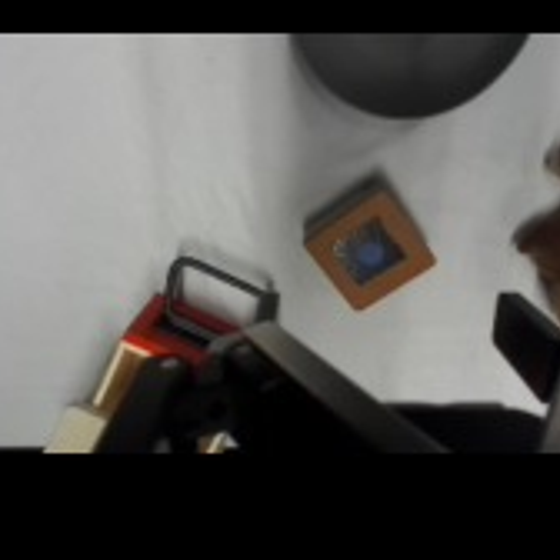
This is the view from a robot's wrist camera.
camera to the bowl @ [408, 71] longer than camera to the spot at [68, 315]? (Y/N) N
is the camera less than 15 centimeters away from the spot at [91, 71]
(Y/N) N
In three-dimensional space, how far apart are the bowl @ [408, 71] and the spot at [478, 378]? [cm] 32.2 centimeters
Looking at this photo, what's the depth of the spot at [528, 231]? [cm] 35.9 centimeters
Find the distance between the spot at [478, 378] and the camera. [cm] 43.2 centimeters
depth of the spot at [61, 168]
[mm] 378 millimeters
